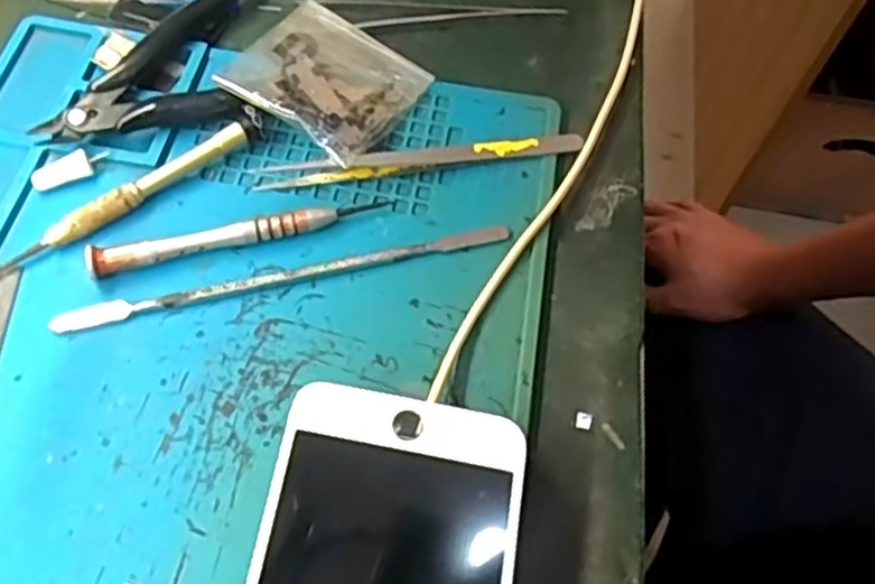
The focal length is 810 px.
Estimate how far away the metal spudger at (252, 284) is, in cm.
30.3
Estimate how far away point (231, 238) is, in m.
0.305
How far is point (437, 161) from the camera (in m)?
0.325
